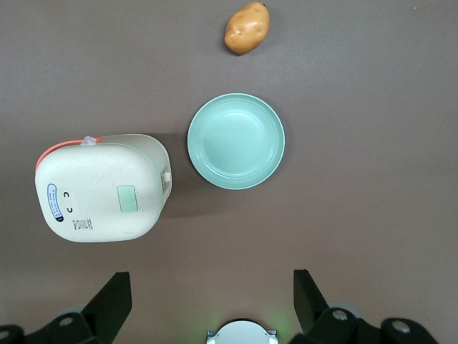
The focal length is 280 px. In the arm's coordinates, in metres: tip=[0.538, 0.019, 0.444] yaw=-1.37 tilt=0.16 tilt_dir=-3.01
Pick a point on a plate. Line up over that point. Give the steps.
Plate: pixel (236, 134)
Going straight down, the gripper lands at: (230, 138)
Offset right in the image ≈ 0.013 m
Offset up in the image ≈ 0.009 m
Image right, in the arm's axes = (cos(yaw), sin(yaw)) = (cos(-1.37), sin(-1.37)) = (0.199, -0.980)
Image up, in the arm's axes = (-sin(yaw), cos(yaw)) = (0.980, 0.199)
Move = offset right × image right + offset up × image up = 0.013 × (0.199, -0.980) + 0.009 × (0.980, 0.199) = (0.011, -0.011) m
Target = tip + move = (0.538, 0.019) + (0.011, -0.011) = (0.549, 0.008) m
Distance to move = √(0.011² + (-0.011)²) = 0.016 m
Lined up before moving (within 0.02 m)? 0.016 < 0.02, so yes
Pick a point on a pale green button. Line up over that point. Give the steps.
Pale green button: pixel (126, 191)
Going straight down, the gripper lands at: (230, 138)
Offset right in the image ≈ -0.158 m
Offset up in the image ≈ -0.049 m
Image right, in the arm's axes = (cos(yaw), sin(yaw)) = (cos(-1.37), sin(-1.37)) = (0.199, -0.980)
Image up, in the arm's axes = (-sin(yaw), cos(yaw)) = (0.980, 0.199)
Move = offset right × image right + offset up × image up = -0.158 × (0.199, -0.980) + (-0.049) × (0.980, 0.199) = (-0.079, 0.145) m
Target = tip + move = (0.538, 0.019) + (-0.079, 0.145) = (0.459, 0.164) m
Distance to move = √((-0.079)² + 0.145²) = 0.165 m
Lined up before moving (within 0.02 m)? 0.165 ≥ 0.02, so no
